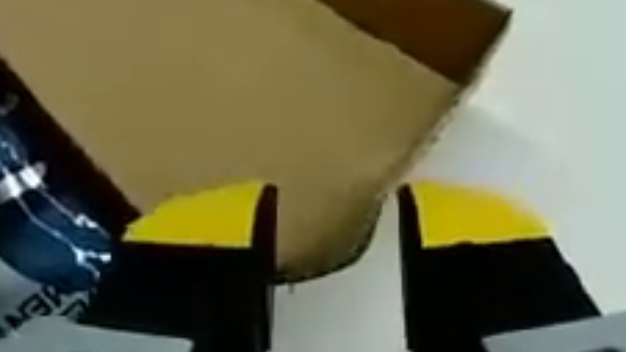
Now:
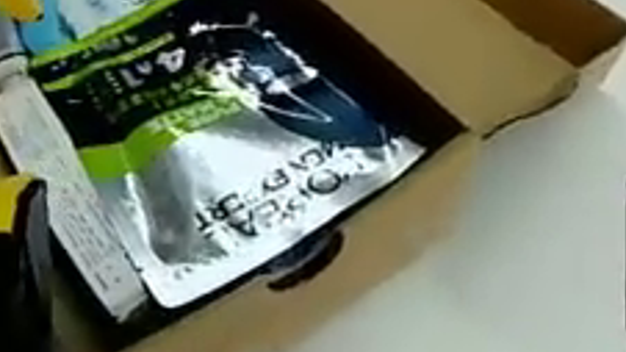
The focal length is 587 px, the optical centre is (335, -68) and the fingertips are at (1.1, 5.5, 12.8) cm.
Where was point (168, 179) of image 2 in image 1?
out of view
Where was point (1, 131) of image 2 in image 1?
out of view
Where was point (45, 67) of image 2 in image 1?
out of view
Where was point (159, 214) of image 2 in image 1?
out of view
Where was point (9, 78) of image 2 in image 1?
out of view
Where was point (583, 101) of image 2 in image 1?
[460, 126]
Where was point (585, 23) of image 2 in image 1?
[449, 16]
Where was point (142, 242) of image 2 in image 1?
out of view
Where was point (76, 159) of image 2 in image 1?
out of view
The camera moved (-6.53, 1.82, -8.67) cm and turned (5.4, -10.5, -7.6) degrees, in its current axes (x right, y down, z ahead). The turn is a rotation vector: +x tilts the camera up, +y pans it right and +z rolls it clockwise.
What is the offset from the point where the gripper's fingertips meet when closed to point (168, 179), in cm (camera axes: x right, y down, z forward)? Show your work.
Match in image 1: out of view, so can't triangulate
Depth by eye ≈ 20.0 cm
Right of the camera ≈ -6.3 cm
Down from the camera ≈ 9.3 cm
Offset = (right, down, depth) - fingertips = (-6.3, 9.3, 20.0) - (1.1, 5.5, 12.8) = (-7.4, 3.8, 7.2) cm
Would the fingertips close on that exact spot? no
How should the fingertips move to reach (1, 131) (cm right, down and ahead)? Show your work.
Match in image 1: out of view, so can't triangulate
Depth by eye ≈ 20.9 cm
Right of the camera ≈ -14.2 cm
Down from the camera ≈ 8.4 cm
Offset = (right, down, depth) - fingertips = (-14.2, 8.4, 20.9) - (1.1, 5.5, 12.8) = (-15.3, 2.9, 8.1) cm
Would the fingertips close on that exact spot? no
